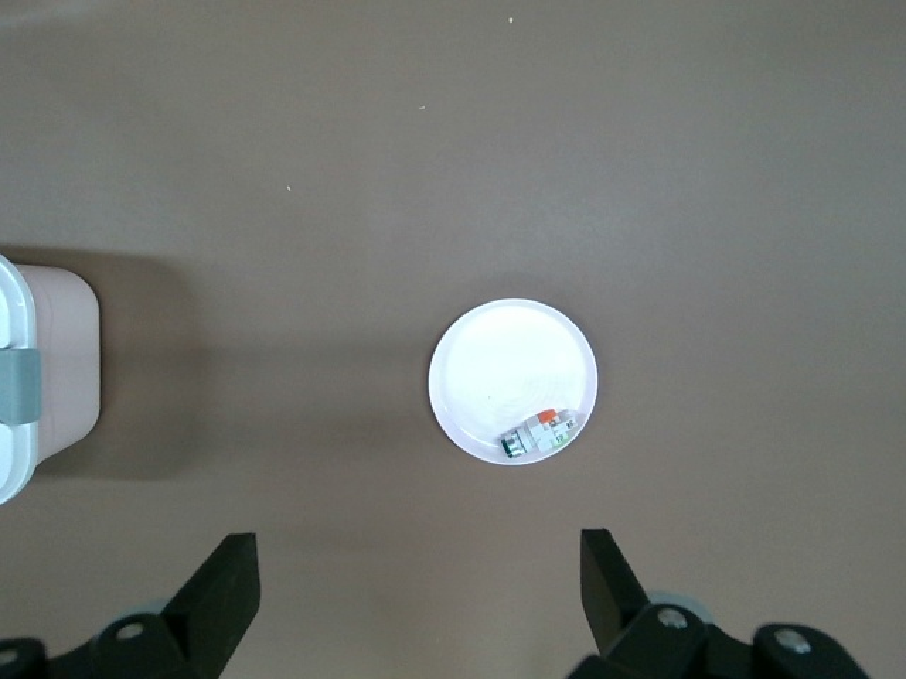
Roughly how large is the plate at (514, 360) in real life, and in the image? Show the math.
Physical size ≈ 18.3 cm
Edge pixels: (429, 381), (596, 381)
Size in pixels = 596 − 429 = 167 px
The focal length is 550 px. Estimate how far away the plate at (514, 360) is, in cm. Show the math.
Depth = focal length × physical size ÷ size in pixels = 550 × 18.3 ÷ 167 = 60.3 cm
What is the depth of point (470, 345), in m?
0.607
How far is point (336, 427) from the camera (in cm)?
62.4
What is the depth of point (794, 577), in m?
0.640
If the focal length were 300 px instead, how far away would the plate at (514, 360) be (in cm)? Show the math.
Depth = focal length × physical size ÷ size in pixels = 300 × 18.3 ÷ 167 = 32.9 cm
